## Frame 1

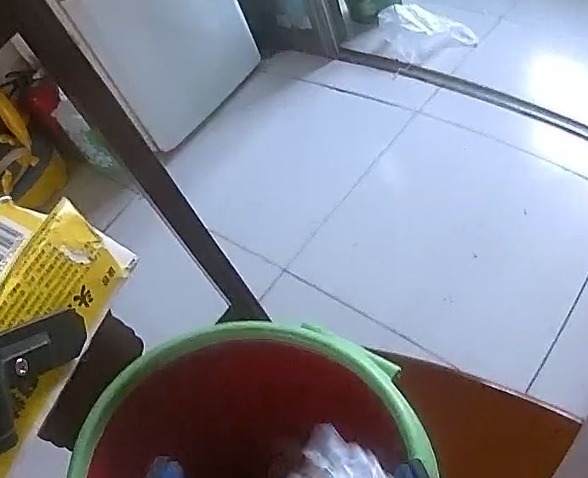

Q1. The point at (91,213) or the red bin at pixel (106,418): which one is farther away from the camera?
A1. the point at (91,213)

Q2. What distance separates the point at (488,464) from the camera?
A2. 46.5 centimeters

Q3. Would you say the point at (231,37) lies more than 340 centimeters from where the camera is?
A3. nope

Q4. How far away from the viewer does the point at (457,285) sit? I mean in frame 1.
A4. 104.9 centimeters

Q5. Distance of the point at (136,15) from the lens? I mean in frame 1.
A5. 126.9 centimeters

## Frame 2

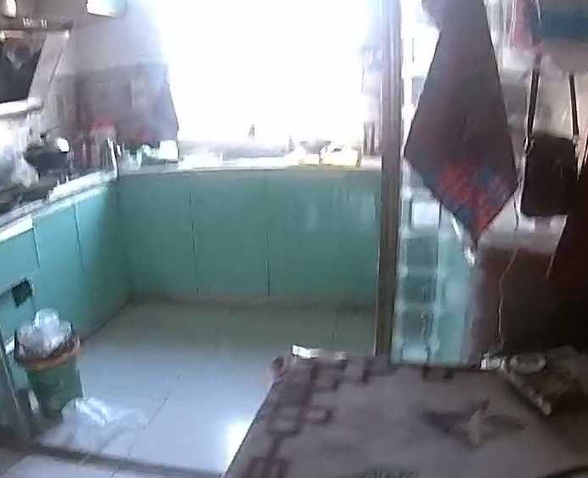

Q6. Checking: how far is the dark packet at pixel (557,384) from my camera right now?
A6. 59.9 centimeters

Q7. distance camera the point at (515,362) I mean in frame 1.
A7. 91.7 centimeters

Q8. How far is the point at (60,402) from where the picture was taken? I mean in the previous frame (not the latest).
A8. 40.6 centimeters

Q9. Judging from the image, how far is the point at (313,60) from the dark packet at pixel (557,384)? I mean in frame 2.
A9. 262.7 centimeters

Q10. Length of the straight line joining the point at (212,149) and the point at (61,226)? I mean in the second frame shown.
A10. 107.0 centimeters

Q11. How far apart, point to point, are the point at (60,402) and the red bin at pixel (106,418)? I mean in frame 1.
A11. 10.9 centimeters

